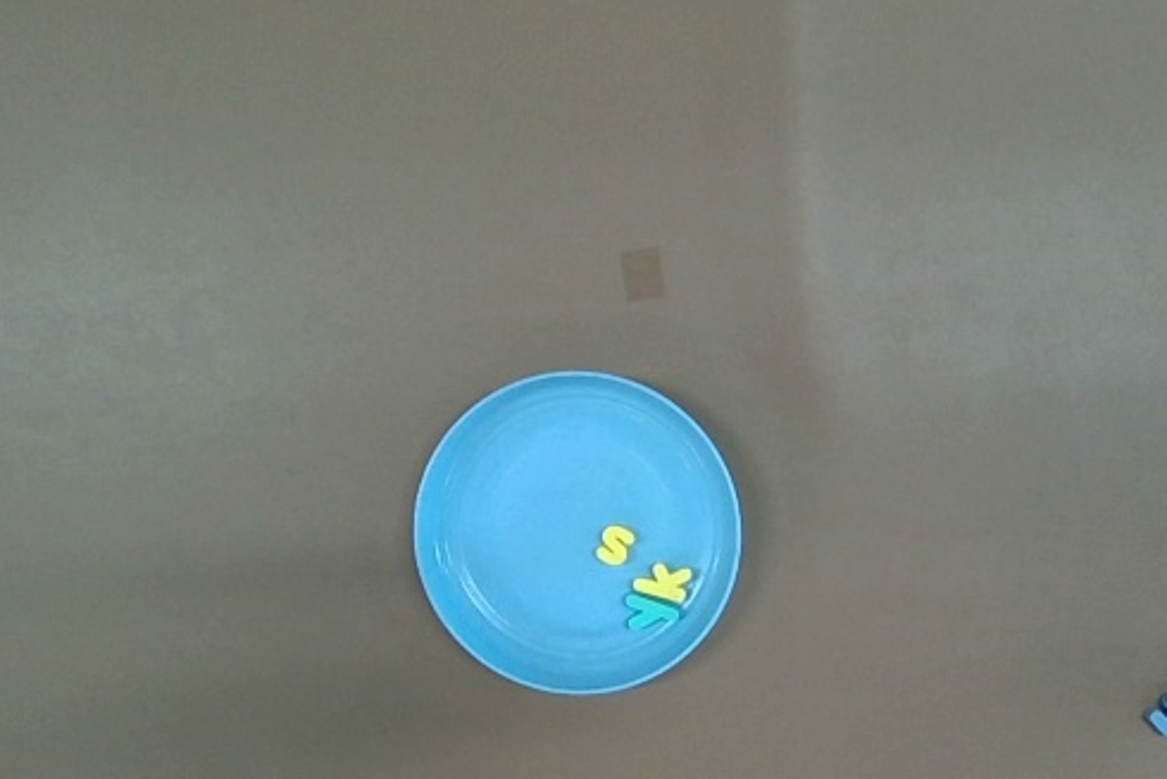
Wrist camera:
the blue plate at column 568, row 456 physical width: 19.5 cm
